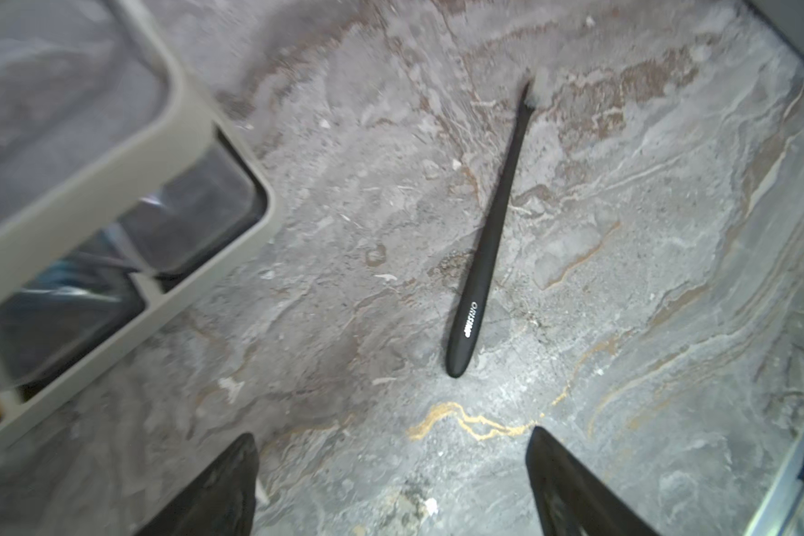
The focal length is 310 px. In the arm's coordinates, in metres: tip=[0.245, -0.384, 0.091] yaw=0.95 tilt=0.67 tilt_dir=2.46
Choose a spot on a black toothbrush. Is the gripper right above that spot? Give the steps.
Black toothbrush: pixel (471, 306)
Going straight down, the gripper lands at: (385, 393)
Error right in the image ≈ 0.050 m
Error up in the image ≈ 0.045 m
Image right, in the arm's axes = (cos(yaw), sin(yaw)) = (cos(0.95), sin(0.95)) = (0.582, 0.813)
Image up, in the arm's axes = (-sin(yaw), cos(yaw)) = (-0.813, 0.582)
Move = error right · image right + error up · image up = 0.050 · (0.582, 0.813) + 0.045 · (-0.813, 0.582) = (-0.007, 0.067) m
New position = tip + move = (0.245, -0.384) + (-0.007, 0.067) = (0.238, -0.317) m
Distance to move = √((-0.007)² + 0.067²) = 0.067 m
Lined up (within 0.02 m)? 0.067 ≥ 0.02, so no
